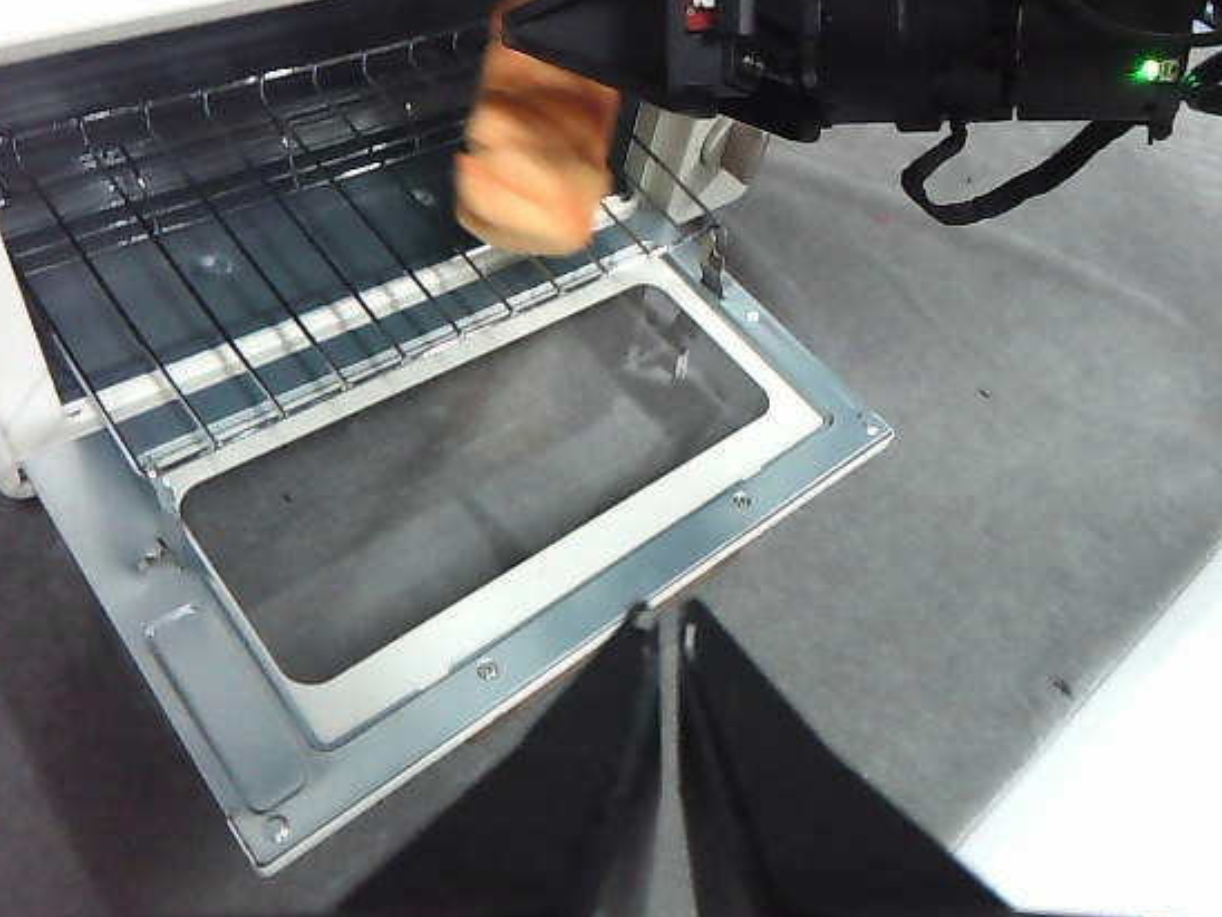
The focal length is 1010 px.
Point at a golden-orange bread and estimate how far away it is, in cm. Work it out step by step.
Pixel: (531, 175)
Opposite edges: (475, 102), (611, 137)
Apparent size = √((611 - 475)² + (137 - 102)²) = 140 px
Physical size ≈ 5.2 cm
Distance = focal length × physical size / apparent size = 1010 × 5.2 / 140 = 37.5 cm
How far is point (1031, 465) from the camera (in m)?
0.512
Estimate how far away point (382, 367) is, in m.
0.411
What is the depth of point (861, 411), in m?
0.454
